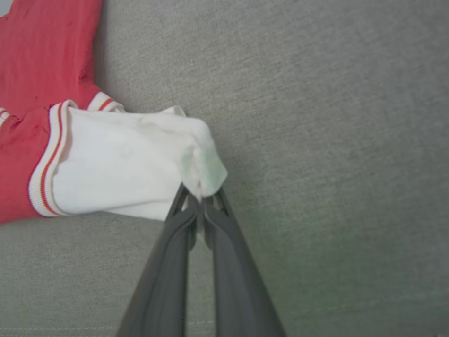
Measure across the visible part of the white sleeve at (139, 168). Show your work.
Physical size ≈ 6.0 cm
Edge pixels: (139, 113), (139, 216)
Apparent size = 216 − 113 = 103 px
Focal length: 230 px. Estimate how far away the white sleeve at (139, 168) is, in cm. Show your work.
Distance from the camera = focal length × physical size / apparent size = 230 × 6.0 / 103 = 13.4 cm
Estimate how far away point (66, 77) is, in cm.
18.8
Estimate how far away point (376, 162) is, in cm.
10.8
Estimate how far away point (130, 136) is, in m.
0.132
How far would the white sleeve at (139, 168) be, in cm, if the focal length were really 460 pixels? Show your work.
Distance from the camera = focal length × physical size / apparent size = 460 × 6.0 / 103 = 26.8 cm
